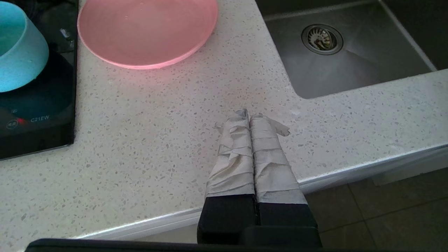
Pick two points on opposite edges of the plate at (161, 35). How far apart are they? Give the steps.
Actual span ≈ 17.8 cm
Opposite edges: (78, 35), (210, 35)
Span in the image = 210 - 78 = 132 px
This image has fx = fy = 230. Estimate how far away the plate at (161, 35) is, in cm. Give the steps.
Depth = focal length × actual span / span in the image = 230 × 17.8 / 132 = 31.0 cm
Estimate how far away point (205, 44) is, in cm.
34.2
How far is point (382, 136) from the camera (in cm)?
28.8
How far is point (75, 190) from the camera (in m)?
0.250
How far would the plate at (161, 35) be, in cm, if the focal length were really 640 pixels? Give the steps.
Depth = focal length × actual span / span in the image = 640 × 17.8 / 132 = 86.3 cm
